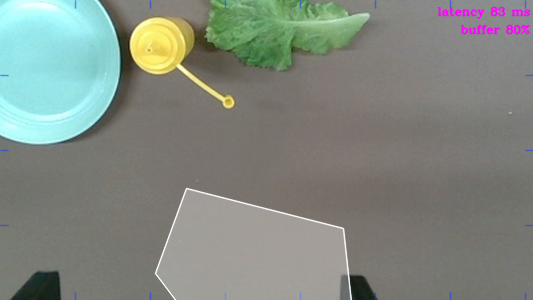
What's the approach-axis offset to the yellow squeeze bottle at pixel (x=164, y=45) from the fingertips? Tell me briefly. Looks like 24.7 cm.
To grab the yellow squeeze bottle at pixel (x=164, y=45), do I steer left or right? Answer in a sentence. Pretty sure it's left.
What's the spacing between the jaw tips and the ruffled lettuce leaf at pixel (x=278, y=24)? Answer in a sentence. It's 39.6 cm.
